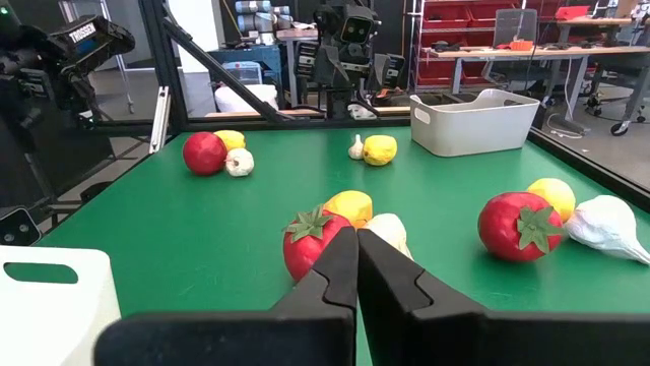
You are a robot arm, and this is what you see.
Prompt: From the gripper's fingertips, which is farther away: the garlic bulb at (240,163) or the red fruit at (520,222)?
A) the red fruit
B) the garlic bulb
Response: B)

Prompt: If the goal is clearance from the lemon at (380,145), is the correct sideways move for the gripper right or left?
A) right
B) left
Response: B)

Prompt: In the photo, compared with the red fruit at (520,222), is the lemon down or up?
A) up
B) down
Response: A)

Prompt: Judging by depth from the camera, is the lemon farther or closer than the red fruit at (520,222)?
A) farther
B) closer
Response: A)

